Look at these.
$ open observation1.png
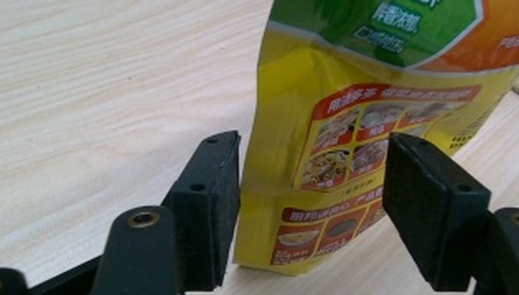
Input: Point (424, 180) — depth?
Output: 8.0cm.
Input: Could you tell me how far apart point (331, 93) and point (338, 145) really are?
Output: 1.8cm.
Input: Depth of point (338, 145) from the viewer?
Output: 8.4cm.
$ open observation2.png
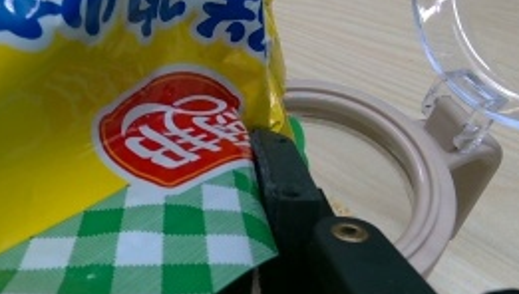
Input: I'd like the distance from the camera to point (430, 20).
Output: 13.6cm.
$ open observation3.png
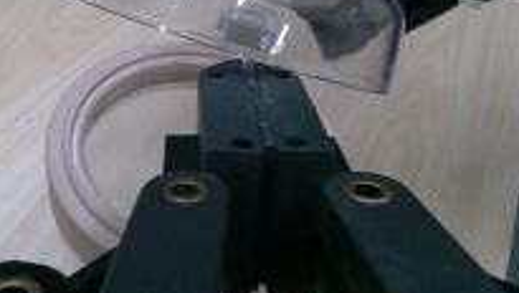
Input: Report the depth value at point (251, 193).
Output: 8.3cm.
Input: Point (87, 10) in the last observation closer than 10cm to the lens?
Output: No.
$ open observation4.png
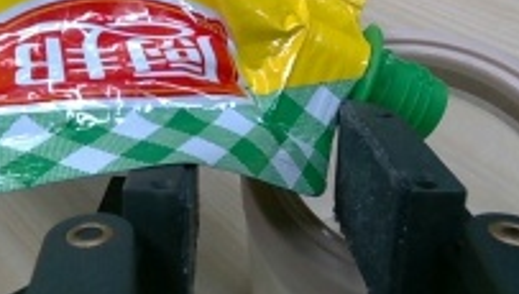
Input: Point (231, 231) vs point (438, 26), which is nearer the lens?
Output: Point (231, 231).
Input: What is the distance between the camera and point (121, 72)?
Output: 8.1cm.
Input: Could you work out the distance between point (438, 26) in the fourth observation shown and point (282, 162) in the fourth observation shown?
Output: 23.6cm.
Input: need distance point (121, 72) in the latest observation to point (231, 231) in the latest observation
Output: 14.7cm.
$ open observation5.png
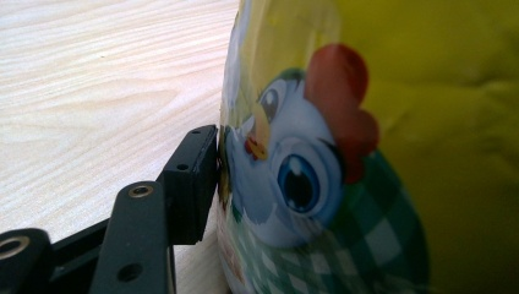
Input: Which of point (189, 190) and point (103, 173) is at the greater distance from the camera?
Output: Point (103, 173).
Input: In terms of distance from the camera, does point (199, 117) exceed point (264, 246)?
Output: Yes.
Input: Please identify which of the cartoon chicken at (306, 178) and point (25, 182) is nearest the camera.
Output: The cartoon chicken at (306, 178).
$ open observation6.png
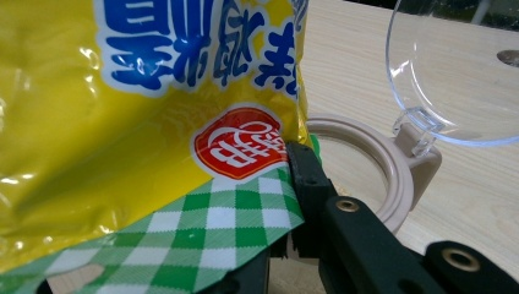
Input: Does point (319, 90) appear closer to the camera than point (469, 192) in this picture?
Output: No.
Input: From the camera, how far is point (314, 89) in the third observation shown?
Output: 30.5cm.
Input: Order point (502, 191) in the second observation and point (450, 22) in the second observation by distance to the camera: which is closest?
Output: Point (450, 22) in the second observation.
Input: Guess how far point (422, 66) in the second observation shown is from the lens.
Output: 31.1cm.
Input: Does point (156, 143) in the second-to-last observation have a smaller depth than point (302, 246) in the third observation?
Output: No.
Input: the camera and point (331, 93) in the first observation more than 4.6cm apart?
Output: Yes.
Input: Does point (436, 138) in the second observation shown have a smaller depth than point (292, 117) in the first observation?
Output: No.
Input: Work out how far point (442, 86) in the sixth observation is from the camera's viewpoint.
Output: 12.1cm.
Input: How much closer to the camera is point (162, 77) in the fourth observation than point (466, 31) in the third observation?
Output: 28.5cm.
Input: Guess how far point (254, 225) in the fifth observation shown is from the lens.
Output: 6.9cm.
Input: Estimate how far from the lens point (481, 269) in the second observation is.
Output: 21.2cm.
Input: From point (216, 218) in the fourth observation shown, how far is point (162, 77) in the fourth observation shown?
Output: 14.7cm.
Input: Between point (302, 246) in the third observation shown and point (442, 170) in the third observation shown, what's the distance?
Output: 21.7cm.
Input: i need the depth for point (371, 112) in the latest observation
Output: 28.8cm.
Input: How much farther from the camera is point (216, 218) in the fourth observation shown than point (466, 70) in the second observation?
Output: 9.3cm.
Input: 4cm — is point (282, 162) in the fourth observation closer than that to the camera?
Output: No.
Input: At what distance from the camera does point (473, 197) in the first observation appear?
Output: 7.1cm.
